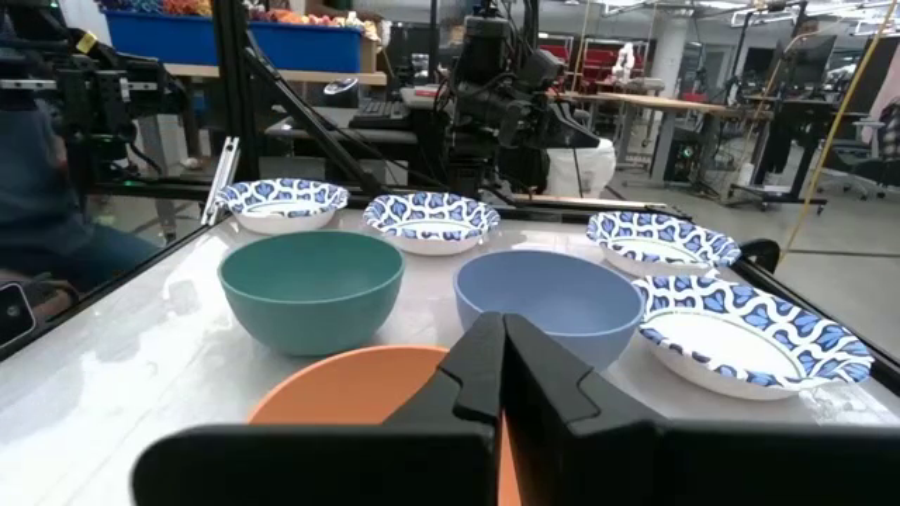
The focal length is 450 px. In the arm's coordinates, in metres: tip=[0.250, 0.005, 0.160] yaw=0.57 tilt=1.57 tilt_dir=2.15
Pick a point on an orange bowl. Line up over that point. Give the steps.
Orange bowl: at (352, 387)
Where the gripper would land: below the picture
Offset right in the picture ≈ -0.066 m
Offset up in the picture ≈ 0.119 m
Picture right, in the arm's axes = (cos(yaw), sin(yaw)) = (cos(0.57), sin(0.57)) = (0.842, 0.540)
Picture up, in the arm's axes = (-sin(yaw), cos(yaw)) = (-0.540, 0.842)
Move = offset right × picture right + offset up × picture up = -0.066 × (0.842, 0.540) + 0.119 × (-0.540, 0.842) = (-0.120, 0.065) m
Goal = tip + move = (0.250, 0.005) + (-0.120, 0.065) = (0.130, 0.070) m
Distance to move = √((-0.120)² + 0.065²) = 0.136 m
Lined up before moving (within 0.02 m)? 0.136 ≥ 0.02, so no
